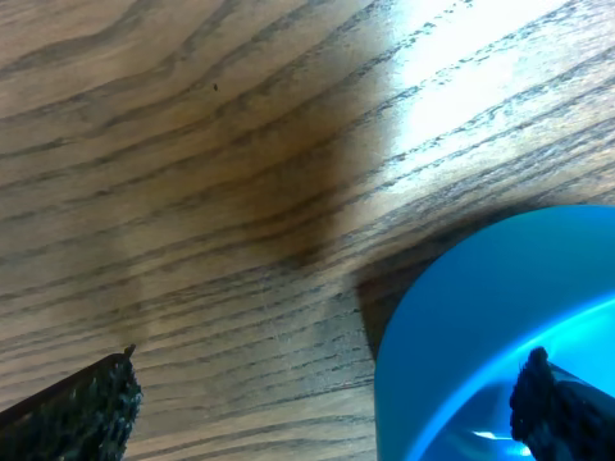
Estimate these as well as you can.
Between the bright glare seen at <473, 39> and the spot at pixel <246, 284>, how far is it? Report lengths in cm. 7.3
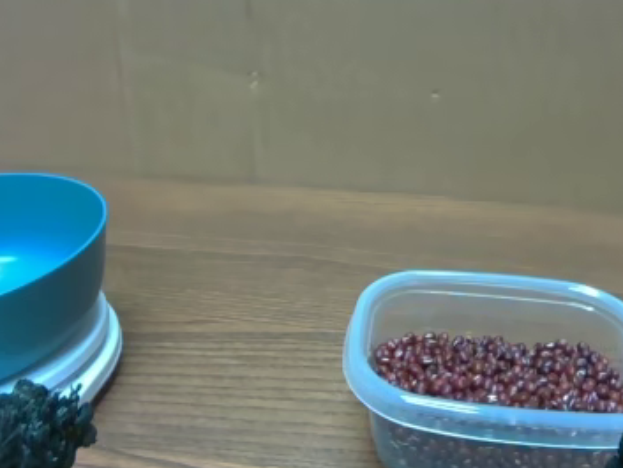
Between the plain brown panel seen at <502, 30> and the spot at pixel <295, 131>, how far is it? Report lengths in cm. 23.5
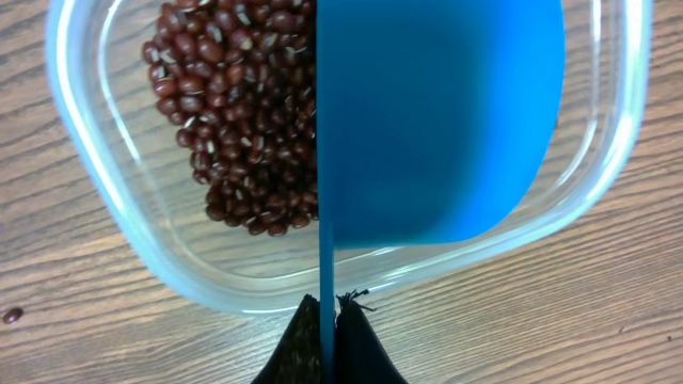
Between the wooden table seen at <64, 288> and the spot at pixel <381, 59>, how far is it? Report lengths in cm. 19.5
